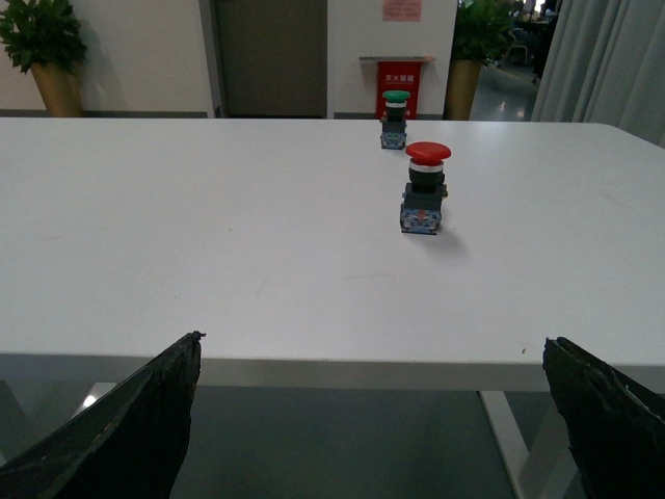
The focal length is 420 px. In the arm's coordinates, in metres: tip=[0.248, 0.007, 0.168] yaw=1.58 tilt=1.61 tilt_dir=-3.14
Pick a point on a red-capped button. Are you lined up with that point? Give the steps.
Red-capped button: at (424, 188)
Going straight down, the gripper lands: below the image
Gap right in the image ~ 0.067 m
Gap up in the image ~ 0.256 m
Image right, in the arm's axes = (cos(yaw), sin(yaw)) = (cos(1.58), sin(1.58)) = (-0.009, 1.000)
Image up, in the arm's axes = (-sin(yaw), cos(yaw)) = (-1.000, -0.009)
Move = gap right * image right + gap up * image up = 0.067 * (-0.009, 1.000) + 0.256 * (-1.000, -0.009) = (-0.257, 0.065) m
New position = tip + move = (0.248, 0.007) + (-0.257, 0.065) = (-0.009, 0.072) m
Distance to move = sqrt((-0.257)**2 + 0.065**2) = 0.265 m
Lined up (within 0.02 m)? 0.265 >= 0.02, so no
